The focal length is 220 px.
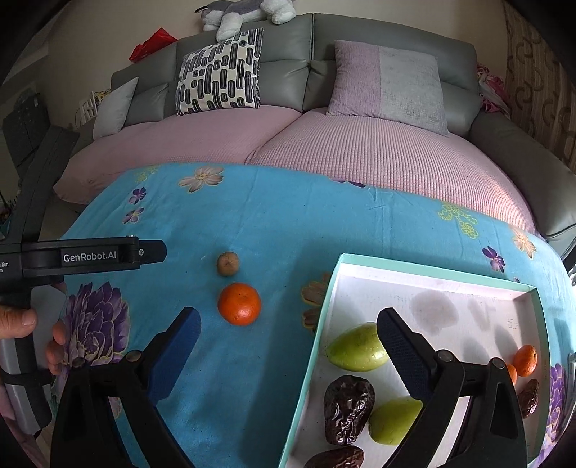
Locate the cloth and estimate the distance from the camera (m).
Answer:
(276, 270), 0.234 m

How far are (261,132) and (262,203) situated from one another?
0.387 metres

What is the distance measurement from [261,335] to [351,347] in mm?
82

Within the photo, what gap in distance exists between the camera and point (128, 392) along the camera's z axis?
0.146ft

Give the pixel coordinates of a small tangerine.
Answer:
[525,360]

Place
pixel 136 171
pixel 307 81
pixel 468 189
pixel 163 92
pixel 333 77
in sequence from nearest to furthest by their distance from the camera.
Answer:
pixel 468 189 < pixel 136 171 < pixel 333 77 < pixel 307 81 < pixel 163 92

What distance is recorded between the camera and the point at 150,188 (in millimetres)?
359

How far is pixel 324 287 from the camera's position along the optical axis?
0.717 feet

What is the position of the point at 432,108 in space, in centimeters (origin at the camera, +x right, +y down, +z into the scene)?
(45.7, -43.6, 47.4)

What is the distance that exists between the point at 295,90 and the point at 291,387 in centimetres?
97.0

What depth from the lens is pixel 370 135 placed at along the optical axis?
45.5 centimetres

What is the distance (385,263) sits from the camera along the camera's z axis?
0.198 metres

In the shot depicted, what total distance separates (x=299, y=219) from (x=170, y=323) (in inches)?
7.71

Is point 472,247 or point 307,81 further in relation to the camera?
point 307,81

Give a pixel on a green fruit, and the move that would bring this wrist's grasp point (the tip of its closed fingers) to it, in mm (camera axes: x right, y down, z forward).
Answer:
(355,347), offset (48, 35, 12)

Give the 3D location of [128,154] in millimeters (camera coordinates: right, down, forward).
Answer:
(-546, -322, 567)

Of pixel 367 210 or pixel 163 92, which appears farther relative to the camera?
pixel 163 92

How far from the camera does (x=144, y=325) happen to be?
18.9 cm

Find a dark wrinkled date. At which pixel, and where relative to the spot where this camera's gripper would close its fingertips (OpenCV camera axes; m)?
(347, 406), offset (0.039, 0.069, -0.014)

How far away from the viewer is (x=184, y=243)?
0.266 metres

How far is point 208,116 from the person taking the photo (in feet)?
2.155
